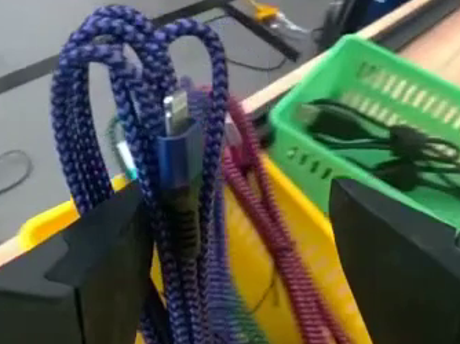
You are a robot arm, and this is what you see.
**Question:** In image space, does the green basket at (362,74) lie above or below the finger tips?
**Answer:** Above.

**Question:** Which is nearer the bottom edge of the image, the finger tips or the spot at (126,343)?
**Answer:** The spot at (126,343).

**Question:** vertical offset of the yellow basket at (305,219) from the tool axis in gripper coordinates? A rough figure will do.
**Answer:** Down: 2 inches.

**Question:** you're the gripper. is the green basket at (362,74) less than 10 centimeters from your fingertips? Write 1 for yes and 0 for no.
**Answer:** 0

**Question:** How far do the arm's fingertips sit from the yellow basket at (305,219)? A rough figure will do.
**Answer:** About 4 inches.

